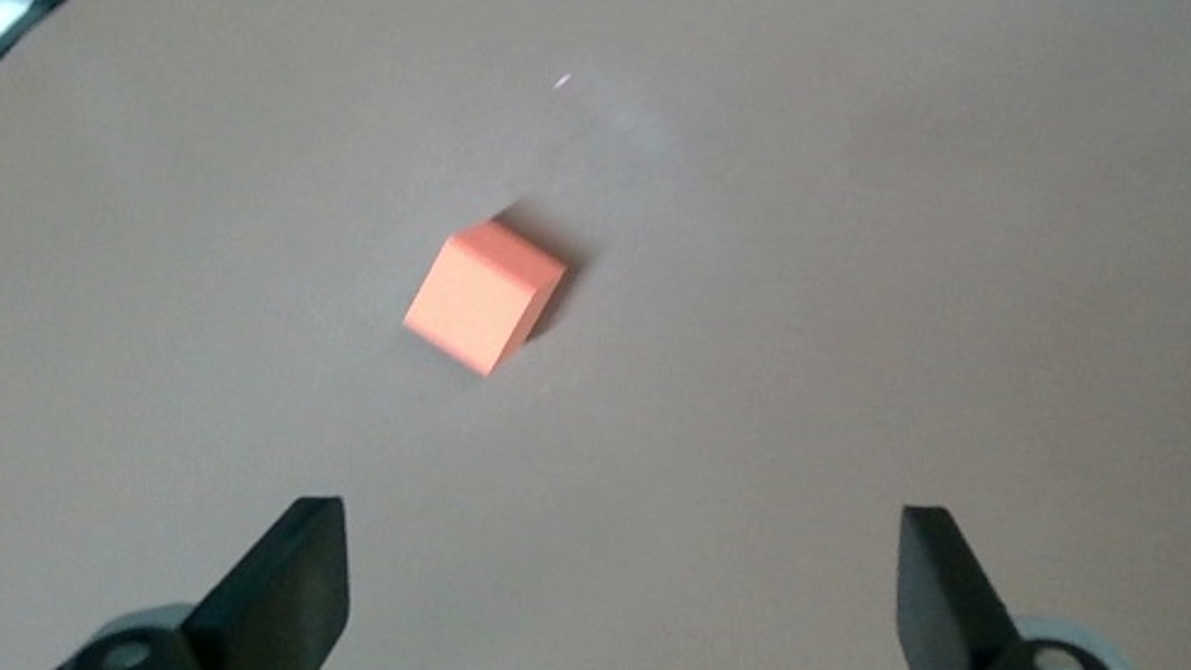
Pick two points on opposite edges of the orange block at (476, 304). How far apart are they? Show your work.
Actual size ≈ 8.1 cm
Edge pixels: (448, 350), (520, 237)
Size in pixels = sqrt((520 - 448)^2 + (350 - 237)^2) = 134 px
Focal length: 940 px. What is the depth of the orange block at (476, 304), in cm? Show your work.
Distance = focal length * actual size / size in pixels = 940 * 8.1 / 134 = 56.8 cm
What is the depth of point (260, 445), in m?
0.647
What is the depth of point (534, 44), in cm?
57.8
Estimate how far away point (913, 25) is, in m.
0.543
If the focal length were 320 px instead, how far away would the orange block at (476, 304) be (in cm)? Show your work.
Distance = focal length * actual size / size in pixels = 320 * 8.1 / 134 = 19.3 cm
